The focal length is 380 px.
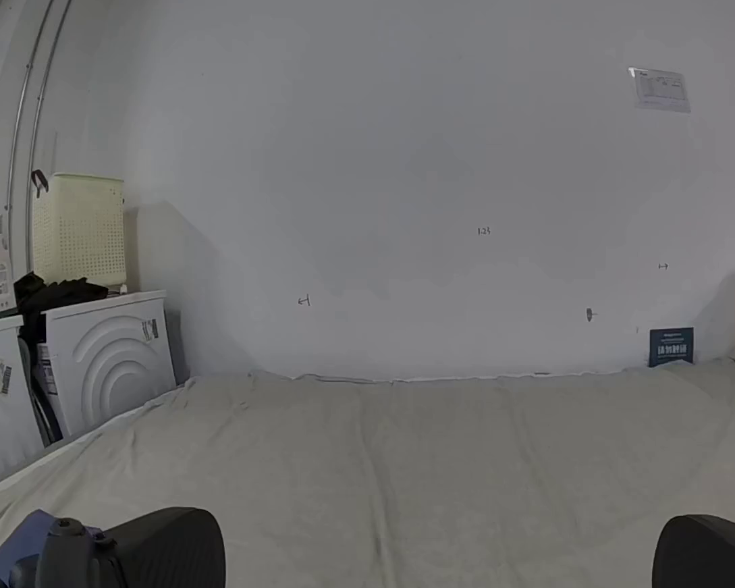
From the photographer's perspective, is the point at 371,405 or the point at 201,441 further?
the point at 371,405

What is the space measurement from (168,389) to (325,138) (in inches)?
44.53

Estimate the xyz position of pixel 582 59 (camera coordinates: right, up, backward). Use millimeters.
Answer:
(683, 829, -1019)

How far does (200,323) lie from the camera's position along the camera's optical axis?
1545mm

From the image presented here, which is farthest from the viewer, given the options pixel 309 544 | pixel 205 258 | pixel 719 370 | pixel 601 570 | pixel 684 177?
pixel 205 258

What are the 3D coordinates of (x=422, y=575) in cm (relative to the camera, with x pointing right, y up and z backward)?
(4.9, -32.4, -36.2)

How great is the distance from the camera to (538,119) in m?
1.089

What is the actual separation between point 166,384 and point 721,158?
7.374 ft

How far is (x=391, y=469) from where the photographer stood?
619 millimetres

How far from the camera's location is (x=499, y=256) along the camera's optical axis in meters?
1.166

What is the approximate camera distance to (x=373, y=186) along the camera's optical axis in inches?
50.02

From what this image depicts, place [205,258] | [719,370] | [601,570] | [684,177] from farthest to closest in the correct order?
1. [205,258]
2. [684,177]
3. [719,370]
4. [601,570]

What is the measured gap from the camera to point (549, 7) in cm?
102.8

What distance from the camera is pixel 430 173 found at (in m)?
1.211

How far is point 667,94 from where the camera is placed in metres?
0.934

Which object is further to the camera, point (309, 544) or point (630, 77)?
point (630, 77)

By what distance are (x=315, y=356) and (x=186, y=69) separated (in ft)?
4.677

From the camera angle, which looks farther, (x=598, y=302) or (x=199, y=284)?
(x=199, y=284)

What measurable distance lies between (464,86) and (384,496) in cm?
121.6

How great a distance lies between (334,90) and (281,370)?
104.4 centimetres

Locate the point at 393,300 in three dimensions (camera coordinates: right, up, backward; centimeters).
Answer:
(8.7, -2.2, -127.9)

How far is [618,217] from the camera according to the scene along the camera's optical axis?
103.8cm

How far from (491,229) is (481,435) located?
695 mm
